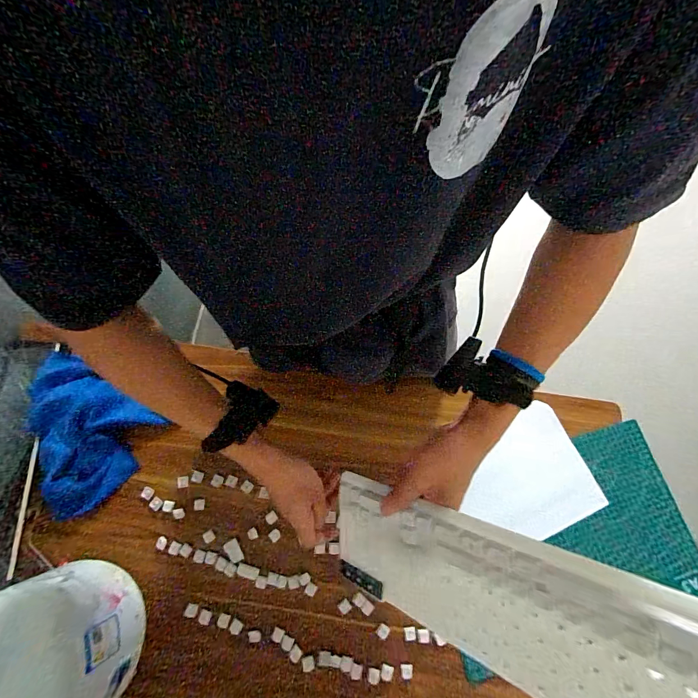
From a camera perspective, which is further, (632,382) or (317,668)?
(632,382)

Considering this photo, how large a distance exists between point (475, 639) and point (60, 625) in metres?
0.513

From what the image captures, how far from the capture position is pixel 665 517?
0.611 meters

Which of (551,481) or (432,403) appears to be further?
(551,481)

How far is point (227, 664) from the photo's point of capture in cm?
55.4

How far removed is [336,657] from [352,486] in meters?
0.357

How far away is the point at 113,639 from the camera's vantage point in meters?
0.491

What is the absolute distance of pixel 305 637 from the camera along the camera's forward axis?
582 mm

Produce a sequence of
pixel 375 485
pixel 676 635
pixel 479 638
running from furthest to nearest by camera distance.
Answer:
1. pixel 375 485
2. pixel 479 638
3. pixel 676 635

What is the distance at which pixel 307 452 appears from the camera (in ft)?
1.466

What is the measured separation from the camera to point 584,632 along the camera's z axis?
262 mm

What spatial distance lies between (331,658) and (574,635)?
0.458 m

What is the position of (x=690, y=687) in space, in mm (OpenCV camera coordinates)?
(215, 213, 222)

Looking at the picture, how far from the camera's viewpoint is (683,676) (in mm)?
224

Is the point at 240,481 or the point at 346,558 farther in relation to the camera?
the point at 240,481

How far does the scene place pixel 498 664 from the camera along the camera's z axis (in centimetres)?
31.5

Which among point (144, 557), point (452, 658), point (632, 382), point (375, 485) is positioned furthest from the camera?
point (632, 382)

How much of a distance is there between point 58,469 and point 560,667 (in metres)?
0.775

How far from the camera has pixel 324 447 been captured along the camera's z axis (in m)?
0.447

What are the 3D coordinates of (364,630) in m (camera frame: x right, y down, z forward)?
(0.025, 0.466, 0.584)

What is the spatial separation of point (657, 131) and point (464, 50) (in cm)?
16.8

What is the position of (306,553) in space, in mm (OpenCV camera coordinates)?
(-73, 360, 620)

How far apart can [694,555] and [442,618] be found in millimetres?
548
